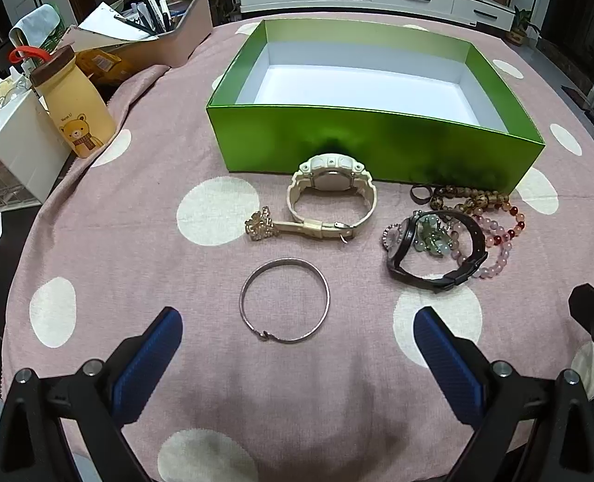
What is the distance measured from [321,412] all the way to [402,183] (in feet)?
0.629

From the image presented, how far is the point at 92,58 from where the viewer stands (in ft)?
0.847

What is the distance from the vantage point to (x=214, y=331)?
0.182 metres

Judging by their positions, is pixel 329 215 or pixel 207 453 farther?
pixel 329 215

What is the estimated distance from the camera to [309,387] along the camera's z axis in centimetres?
16.3

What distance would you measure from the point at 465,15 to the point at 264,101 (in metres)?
2.110

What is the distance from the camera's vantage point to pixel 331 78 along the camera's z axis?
1.022 ft

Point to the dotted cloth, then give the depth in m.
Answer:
(134, 234), 0.220 m

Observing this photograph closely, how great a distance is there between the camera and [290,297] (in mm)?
192

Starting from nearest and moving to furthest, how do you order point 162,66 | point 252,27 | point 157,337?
1. point 157,337
2. point 162,66
3. point 252,27

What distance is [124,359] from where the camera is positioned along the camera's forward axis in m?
0.071

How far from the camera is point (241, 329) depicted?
18.2 cm

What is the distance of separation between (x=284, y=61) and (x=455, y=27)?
465 mm

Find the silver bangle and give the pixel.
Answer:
(284, 299)

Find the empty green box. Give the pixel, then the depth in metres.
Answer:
(371, 147), 0.200 metres

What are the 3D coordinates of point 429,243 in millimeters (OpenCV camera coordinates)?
(99, 3, 198)

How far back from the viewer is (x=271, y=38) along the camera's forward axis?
0.972 feet

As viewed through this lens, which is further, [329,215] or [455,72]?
[455,72]

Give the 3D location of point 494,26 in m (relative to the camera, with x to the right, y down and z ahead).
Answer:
(1.495, -1.586, 1.275)

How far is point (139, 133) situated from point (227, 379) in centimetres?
28.8
